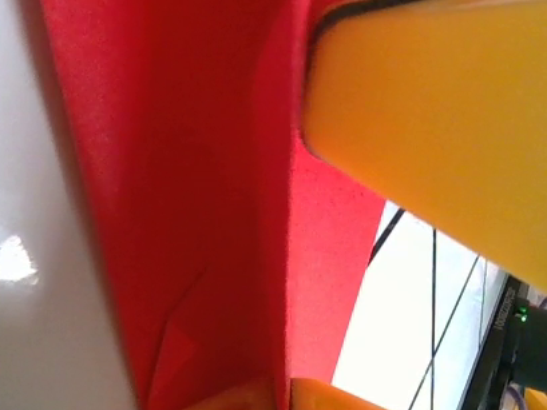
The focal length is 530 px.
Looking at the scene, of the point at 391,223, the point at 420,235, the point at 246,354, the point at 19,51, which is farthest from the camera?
the point at 420,235

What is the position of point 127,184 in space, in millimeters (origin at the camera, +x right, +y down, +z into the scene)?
(-18, -2, 64)

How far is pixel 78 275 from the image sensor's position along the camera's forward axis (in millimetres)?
61

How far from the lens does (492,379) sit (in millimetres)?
369

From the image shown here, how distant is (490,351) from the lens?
1.204 ft

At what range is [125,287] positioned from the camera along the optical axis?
0.07 metres

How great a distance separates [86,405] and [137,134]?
3.5 centimetres

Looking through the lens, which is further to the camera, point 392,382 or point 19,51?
point 392,382

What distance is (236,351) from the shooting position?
0.09 metres

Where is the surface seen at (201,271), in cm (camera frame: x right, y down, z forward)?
(-1.1, 1.0, 7.8)

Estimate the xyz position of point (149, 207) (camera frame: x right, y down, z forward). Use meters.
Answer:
(-0.016, 0.000, 0.068)

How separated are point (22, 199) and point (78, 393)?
0.03 m

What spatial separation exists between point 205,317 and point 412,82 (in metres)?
0.05

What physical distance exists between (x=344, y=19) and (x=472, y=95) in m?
0.01

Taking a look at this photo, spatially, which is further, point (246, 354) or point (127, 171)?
point (246, 354)

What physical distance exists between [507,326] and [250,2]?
1.251ft

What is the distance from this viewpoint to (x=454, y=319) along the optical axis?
0.26m

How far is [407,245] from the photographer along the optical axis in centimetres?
16.8

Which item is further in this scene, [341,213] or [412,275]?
[412,275]

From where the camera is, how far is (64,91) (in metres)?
0.06

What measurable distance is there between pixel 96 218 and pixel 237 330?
0.03m

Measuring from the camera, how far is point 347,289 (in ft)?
0.39

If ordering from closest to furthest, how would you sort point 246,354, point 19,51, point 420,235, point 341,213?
1. point 19,51
2. point 246,354
3. point 341,213
4. point 420,235
